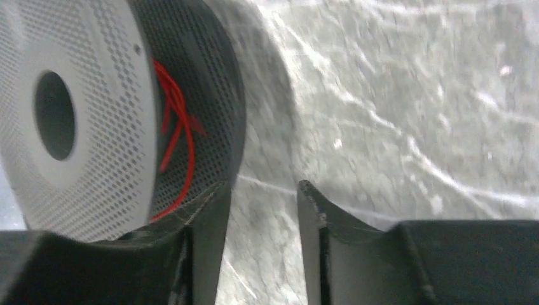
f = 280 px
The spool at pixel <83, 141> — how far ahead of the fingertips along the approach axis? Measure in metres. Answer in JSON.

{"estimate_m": 0.018}

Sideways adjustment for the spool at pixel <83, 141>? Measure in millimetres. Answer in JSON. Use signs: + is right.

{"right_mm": -99}

